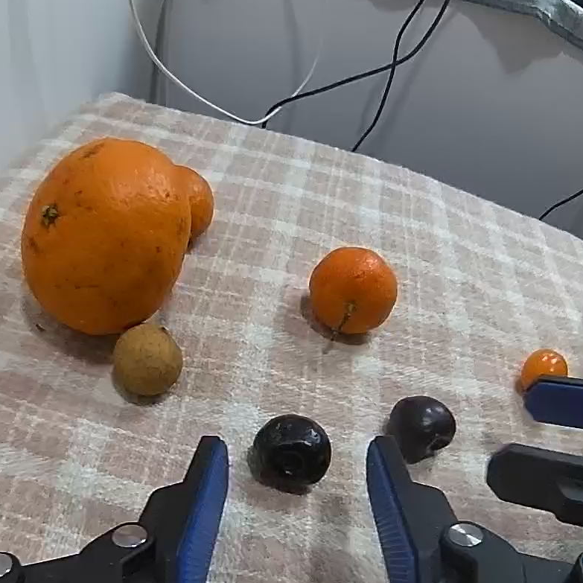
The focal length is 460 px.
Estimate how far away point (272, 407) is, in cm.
16.6
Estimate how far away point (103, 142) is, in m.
0.146
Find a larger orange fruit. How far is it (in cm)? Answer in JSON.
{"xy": [106, 231], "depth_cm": 13.2}
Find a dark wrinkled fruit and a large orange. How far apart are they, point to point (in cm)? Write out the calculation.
Dark wrinkled fruit: at (420, 422), depth ~ 16.3 cm
Large orange: at (354, 284), depth ~ 18.4 cm
Gap across the image ~ 5.7 cm
Depth gap = 18.4 - 16.3 = 2.1 cm
Distance = sqrt(gap across the image**2 + depth gap**2) = sqrt(5.7**2 + 2.1**2) = 6.1 cm
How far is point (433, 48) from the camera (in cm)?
38.6
